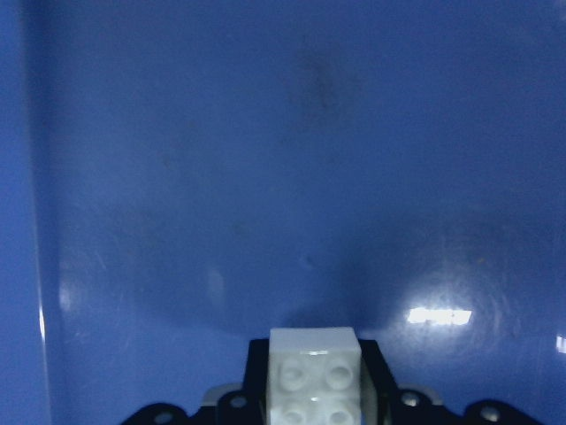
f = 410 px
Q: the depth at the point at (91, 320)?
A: 6.7 inches
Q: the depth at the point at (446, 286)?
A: 6.5 inches
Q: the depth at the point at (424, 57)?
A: 6.0 inches
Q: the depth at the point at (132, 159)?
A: 6.3 inches
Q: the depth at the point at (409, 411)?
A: 4.2 inches
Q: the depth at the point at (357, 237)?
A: 6.4 inches
